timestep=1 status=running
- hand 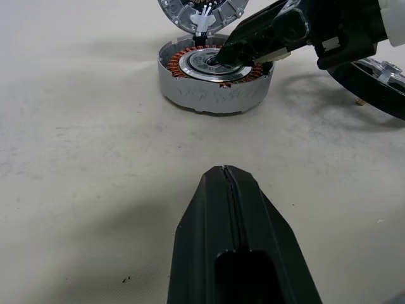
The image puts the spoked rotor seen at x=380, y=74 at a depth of 7.4 inches.
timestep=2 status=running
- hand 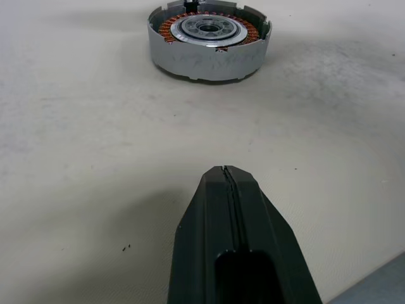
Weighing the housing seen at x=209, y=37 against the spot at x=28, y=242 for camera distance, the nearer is the spot at x=28, y=242.
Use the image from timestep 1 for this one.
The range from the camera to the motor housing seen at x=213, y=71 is 7.5 inches.
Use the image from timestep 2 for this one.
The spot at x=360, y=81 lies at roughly 7.6 inches from the camera.
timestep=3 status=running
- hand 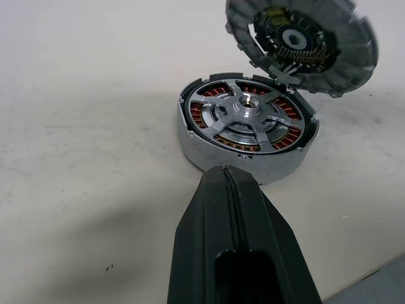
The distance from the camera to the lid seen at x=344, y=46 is 4.8 inches.
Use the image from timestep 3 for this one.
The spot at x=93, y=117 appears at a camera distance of 7.4 inches.
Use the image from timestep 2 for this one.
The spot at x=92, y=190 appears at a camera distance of 4.6 inches.
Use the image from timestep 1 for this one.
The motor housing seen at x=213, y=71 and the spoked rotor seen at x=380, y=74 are 5.0 inches apart.
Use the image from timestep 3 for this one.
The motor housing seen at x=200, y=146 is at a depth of 5.8 inches.
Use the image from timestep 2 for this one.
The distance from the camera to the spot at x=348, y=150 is 5.6 inches.
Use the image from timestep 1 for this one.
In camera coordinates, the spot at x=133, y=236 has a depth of 4.7 inches.
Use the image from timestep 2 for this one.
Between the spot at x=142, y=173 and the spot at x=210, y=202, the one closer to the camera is the spot at x=210, y=202.
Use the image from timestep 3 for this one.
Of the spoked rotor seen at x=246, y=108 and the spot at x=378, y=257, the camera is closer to the spot at x=378, y=257.
